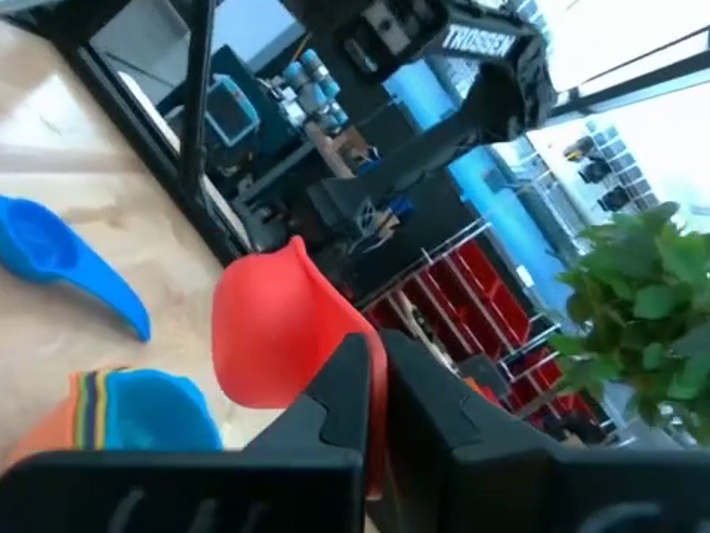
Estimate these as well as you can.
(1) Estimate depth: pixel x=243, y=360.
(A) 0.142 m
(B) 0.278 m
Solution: (A) 0.142 m
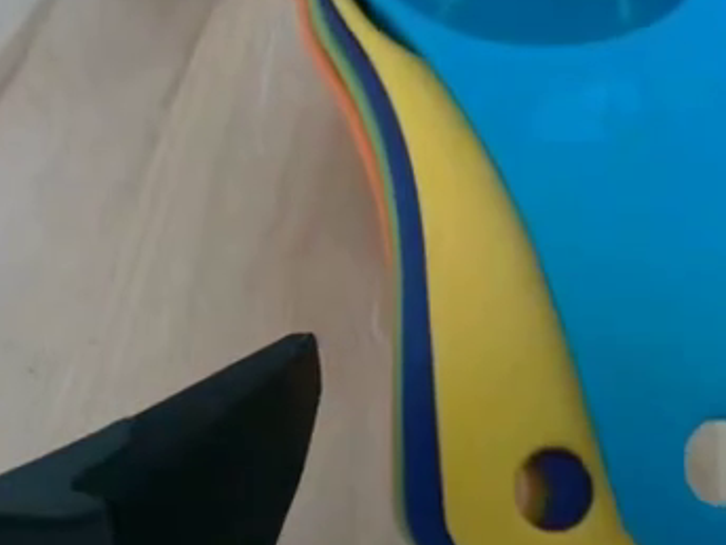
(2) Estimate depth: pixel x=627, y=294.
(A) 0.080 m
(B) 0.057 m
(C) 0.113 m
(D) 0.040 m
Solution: (A) 0.080 m
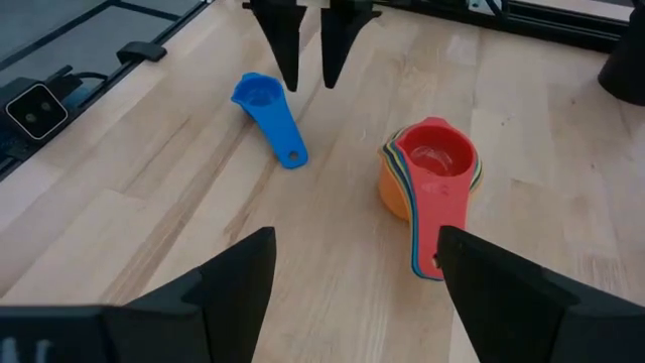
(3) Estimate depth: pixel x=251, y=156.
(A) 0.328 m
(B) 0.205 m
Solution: (A) 0.328 m
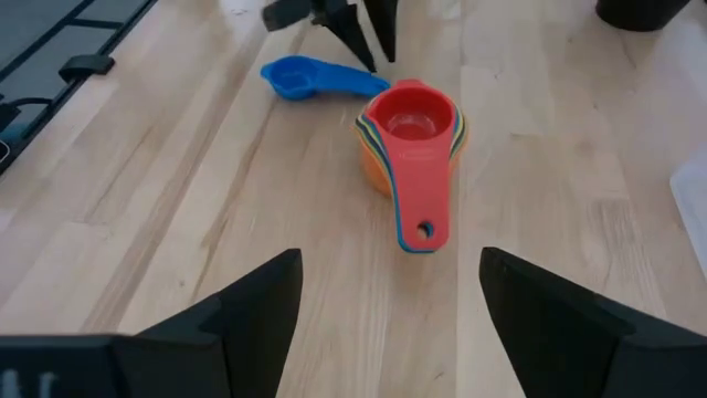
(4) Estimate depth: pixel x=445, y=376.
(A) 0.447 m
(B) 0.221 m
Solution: (B) 0.221 m
